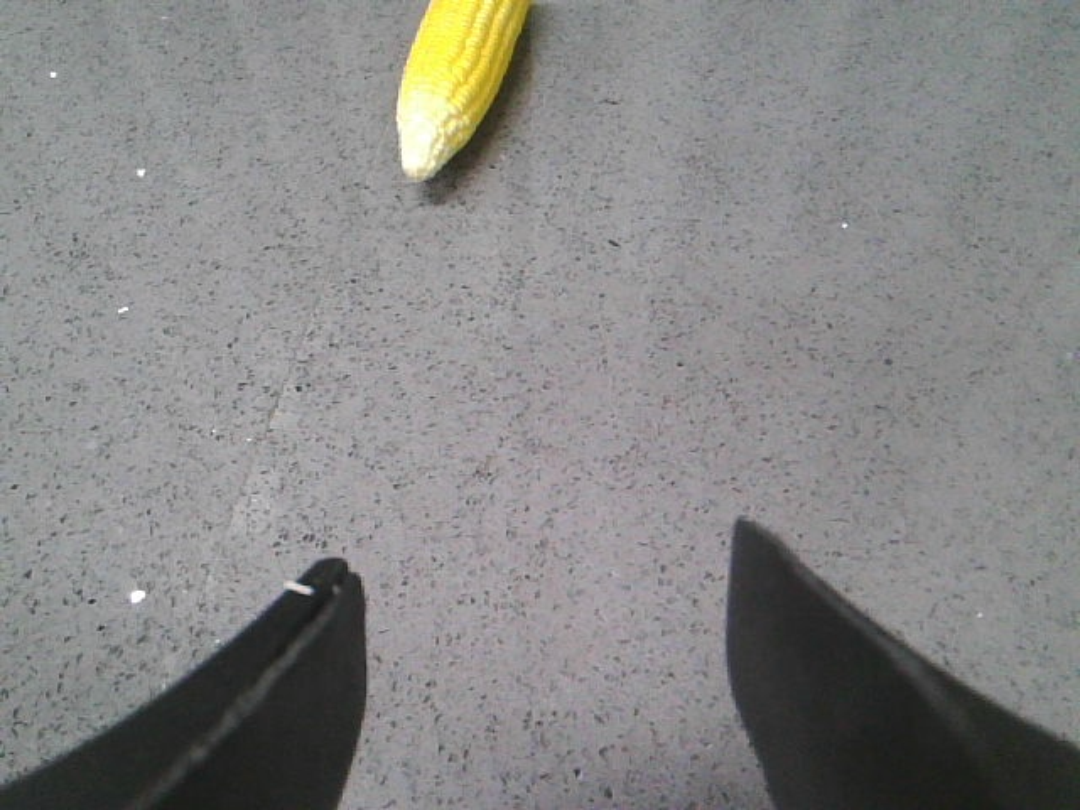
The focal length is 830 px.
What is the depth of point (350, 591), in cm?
10.7
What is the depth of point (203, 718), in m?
0.075
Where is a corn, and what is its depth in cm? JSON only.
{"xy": [458, 76], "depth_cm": 38.8}
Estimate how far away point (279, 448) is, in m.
0.306
